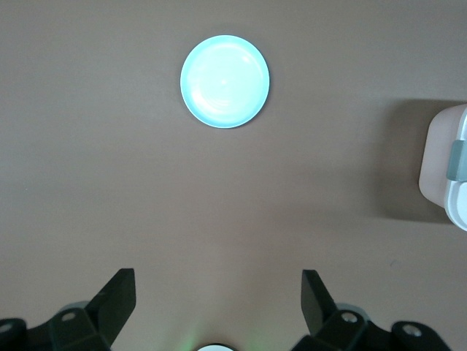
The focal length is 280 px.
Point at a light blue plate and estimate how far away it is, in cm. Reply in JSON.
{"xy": [224, 78], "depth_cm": 59.4}
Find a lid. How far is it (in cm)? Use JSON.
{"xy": [456, 189], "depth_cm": 45.5}
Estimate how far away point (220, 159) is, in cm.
63.0
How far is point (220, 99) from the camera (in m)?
0.60
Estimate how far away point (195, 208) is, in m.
0.65
